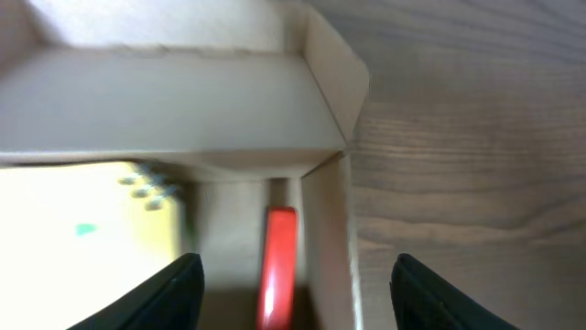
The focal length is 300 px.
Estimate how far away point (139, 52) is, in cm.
21.9
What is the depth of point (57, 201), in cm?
13.0
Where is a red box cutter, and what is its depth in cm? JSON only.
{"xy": [277, 280], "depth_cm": 19.1}
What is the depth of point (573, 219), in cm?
29.0
